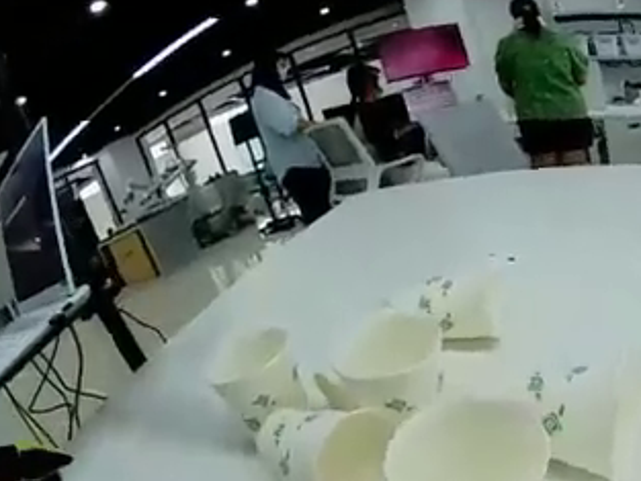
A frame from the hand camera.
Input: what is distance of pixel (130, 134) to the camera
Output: 562 centimeters
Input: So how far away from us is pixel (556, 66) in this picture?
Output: 189 centimeters
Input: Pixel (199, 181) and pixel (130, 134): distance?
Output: 143 centimeters
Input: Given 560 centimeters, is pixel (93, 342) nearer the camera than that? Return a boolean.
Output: True
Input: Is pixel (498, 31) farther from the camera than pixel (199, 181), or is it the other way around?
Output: Pixel (199, 181)
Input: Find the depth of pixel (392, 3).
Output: 425 centimeters
